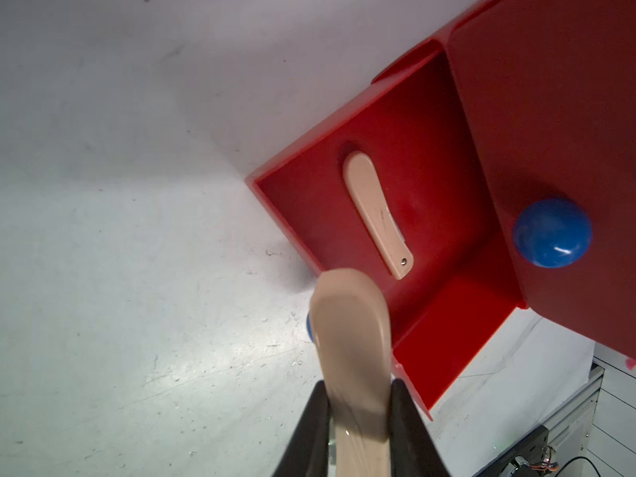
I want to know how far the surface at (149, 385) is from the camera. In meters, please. Maybe 0.174 meters.
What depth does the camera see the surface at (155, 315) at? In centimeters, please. 16.7 centimeters from the camera.
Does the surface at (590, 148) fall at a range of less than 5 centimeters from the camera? no
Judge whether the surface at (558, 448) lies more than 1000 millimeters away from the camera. no
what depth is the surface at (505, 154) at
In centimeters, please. 12.6 centimeters, roughly.
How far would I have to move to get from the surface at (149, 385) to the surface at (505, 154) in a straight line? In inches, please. Somewhere around 9.3 inches.
